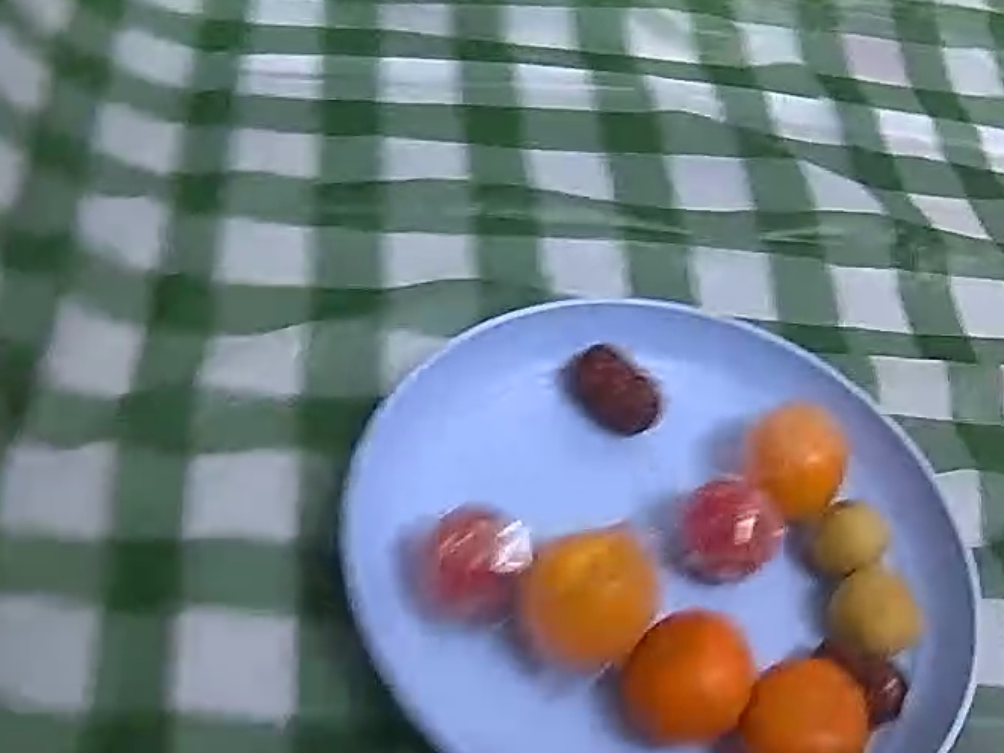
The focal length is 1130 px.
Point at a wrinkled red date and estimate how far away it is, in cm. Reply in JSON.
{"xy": [611, 389], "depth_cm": 36.0}
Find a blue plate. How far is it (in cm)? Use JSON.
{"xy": [486, 422], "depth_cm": 36.2}
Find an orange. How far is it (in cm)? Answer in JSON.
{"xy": [805, 723], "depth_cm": 28.3}
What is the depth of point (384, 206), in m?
0.436
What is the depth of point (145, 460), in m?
0.354
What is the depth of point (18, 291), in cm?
36.0
